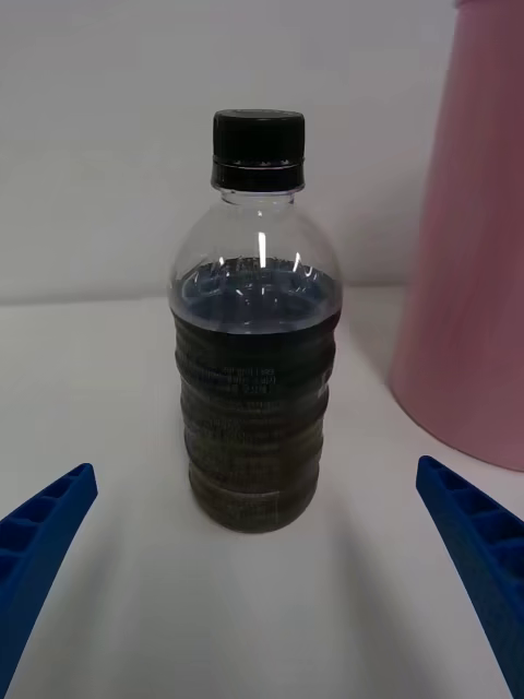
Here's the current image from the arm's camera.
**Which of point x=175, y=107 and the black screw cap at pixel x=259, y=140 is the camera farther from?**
Point x=175, y=107

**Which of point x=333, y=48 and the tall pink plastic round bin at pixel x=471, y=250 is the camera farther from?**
Point x=333, y=48

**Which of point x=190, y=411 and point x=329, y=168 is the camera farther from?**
Point x=329, y=168

